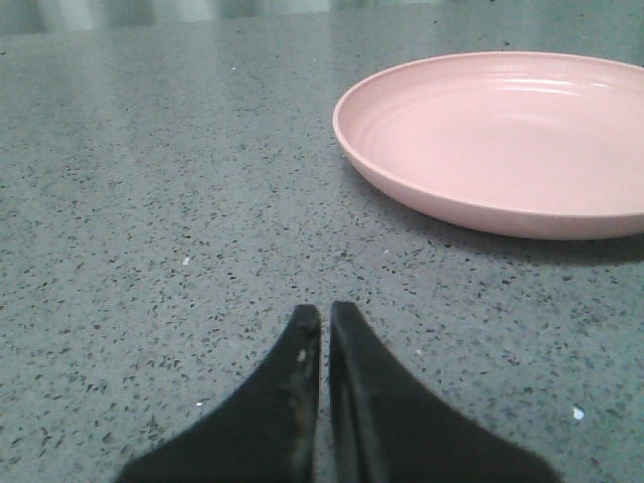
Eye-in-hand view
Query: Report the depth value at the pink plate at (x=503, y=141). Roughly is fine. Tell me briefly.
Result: The depth of the pink plate at (x=503, y=141) is 29 centimetres.
